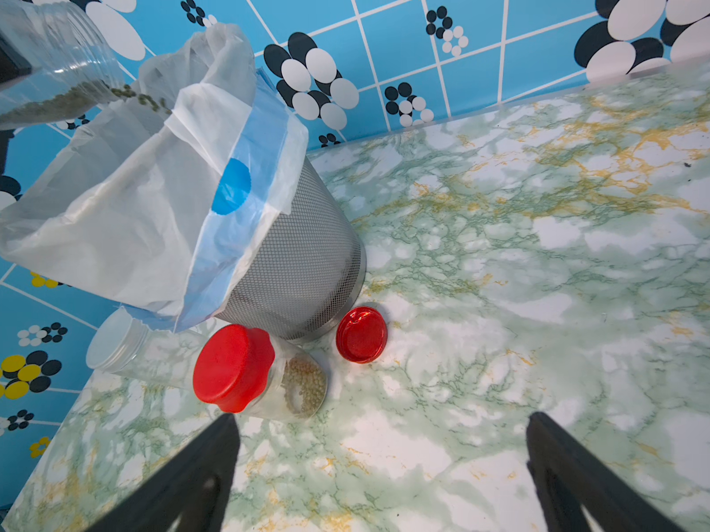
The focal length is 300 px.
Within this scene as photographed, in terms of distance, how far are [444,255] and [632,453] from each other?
23.4 cm

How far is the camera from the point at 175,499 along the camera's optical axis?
0.253ft

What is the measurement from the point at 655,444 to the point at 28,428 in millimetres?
917

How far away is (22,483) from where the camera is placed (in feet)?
1.862

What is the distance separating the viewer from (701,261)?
0.245 meters

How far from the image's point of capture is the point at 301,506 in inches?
12.12

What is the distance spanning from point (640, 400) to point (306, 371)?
0.298 meters

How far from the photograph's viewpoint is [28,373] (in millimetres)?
600

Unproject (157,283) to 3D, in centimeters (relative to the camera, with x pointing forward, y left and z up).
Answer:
(22.6, 14.3, -1.2)

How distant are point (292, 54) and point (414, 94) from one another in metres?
0.224

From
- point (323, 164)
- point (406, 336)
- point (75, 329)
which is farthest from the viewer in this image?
point (75, 329)

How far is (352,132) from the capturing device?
2.005 feet

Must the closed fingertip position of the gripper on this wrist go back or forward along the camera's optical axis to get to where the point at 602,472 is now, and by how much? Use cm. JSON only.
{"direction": "back", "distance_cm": 3.2}

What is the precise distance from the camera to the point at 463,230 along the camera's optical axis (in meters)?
0.374

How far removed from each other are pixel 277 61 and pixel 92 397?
646mm

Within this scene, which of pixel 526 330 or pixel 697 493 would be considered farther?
pixel 526 330

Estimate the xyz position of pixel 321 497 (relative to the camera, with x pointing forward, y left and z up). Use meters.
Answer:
(0.303, 0.032, -0.215)

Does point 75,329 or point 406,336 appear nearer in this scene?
point 406,336

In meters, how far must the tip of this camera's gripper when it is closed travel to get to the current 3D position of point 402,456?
0.230

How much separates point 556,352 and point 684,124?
0.297 m

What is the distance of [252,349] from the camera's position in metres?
0.274

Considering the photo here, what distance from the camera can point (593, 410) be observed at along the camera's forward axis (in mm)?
236

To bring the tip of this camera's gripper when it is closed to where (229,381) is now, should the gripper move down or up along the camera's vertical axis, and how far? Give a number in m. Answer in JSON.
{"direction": "down", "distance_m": 0.042}

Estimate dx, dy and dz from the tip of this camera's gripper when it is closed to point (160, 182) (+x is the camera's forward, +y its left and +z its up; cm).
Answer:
(9.8, 12.8, 9.8)

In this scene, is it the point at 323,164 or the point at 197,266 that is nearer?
the point at 197,266

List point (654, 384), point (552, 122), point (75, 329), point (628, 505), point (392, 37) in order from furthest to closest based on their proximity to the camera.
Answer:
point (75, 329) → point (392, 37) → point (552, 122) → point (654, 384) → point (628, 505)

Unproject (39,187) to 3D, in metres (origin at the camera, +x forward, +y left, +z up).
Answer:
(0.285, 0.281, 0.066)
